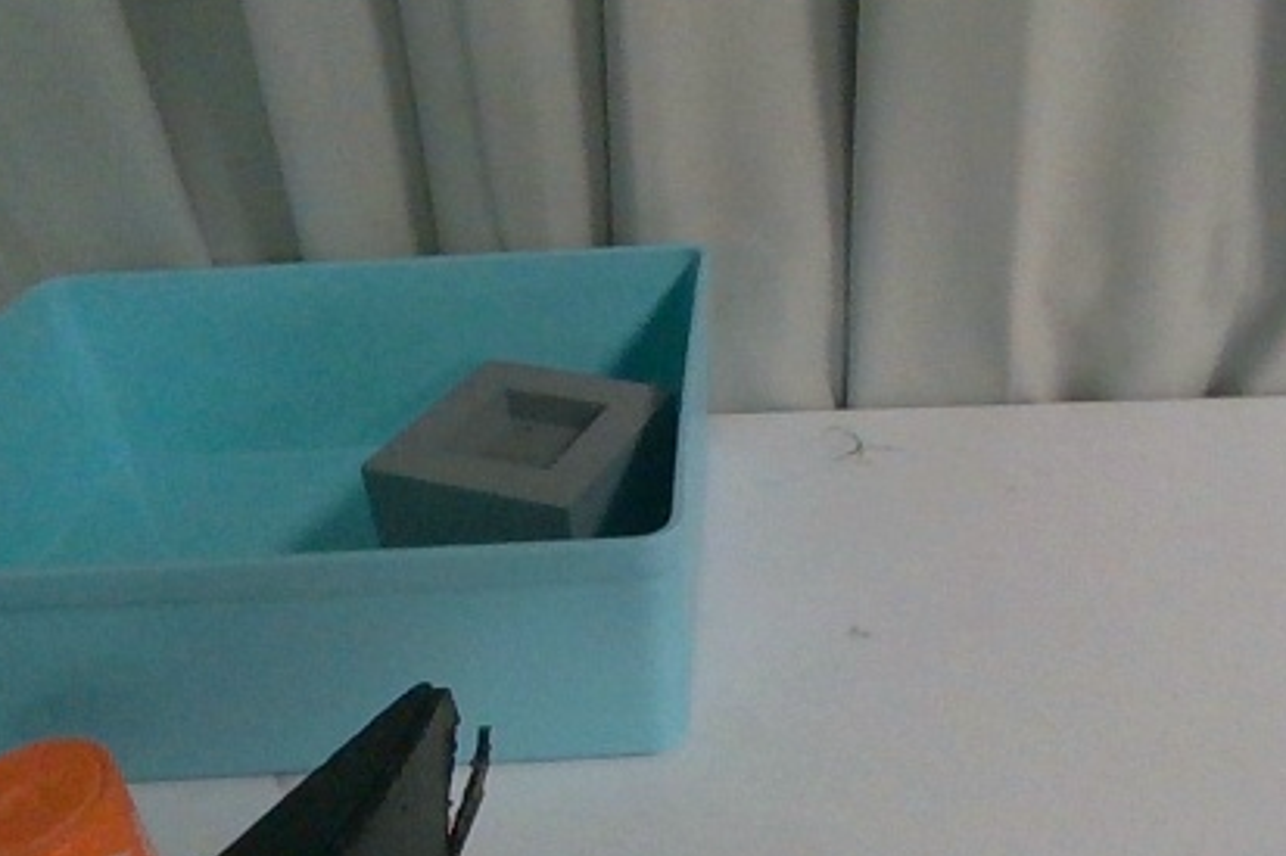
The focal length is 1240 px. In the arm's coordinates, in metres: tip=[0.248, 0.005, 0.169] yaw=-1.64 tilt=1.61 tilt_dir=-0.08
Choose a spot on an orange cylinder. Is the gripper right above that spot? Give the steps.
Orange cylinder: pixel (45, 851)
Where the gripper would land: below the image
Gap right in the image ≈ -0.208 m
Gap up in the image ≈ 0.147 m
Image right, in the arm's axes = (cos(yaw), sin(yaw)) = (cos(-1.64), sin(-1.64)) = (-0.069, -0.998)
Image up, in the arm's axes = (-sin(yaw), cos(yaw)) = (0.998, -0.069)
Move = gap right × image right + gap up × image up = -0.208 × (-0.069, -0.998) + 0.147 × (0.998, -0.069) = (0.161, 0.197) m
Target = tip + move = (0.248, 0.005) + (0.161, 0.197) = (0.409, 0.202) m
Length of the move = √(0.161² + 0.197²) = 0.254 m
Lined up (within 0.02 m)? 0.254 ≥ 0.02, so no
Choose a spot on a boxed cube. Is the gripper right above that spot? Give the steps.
Boxed cube: pixel (521, 452)
Where the gripper would land: below the image
Gap right in the image ≈ -0.125 m
Gap up in the image ≈ 0.342 m
Image right, in the arm's axes = (cos(yaw), sin(yaw)) = (cos(-1.64), sin(-1.64)) = (-0.069, -0.998)
Image up, in the arm's axes = (-sin(yaw), cos(yaw)) = (0.998, -0.069)
Move = gap right × image right + gap up × image up = -0.125 × (-0.069, -0.998) + 0.342 × (0.998, -0.069) = (0.350, 0.101) m
Target = tip + move = (0.248, 0.005) + (0.350, 0.101) = (0.598, 0.106) m
Length of the move = √(0.350² + 0.101²) = 0.364 m
Lined up (within 0.02 m)? 0.364 ≥ 0.02, so no
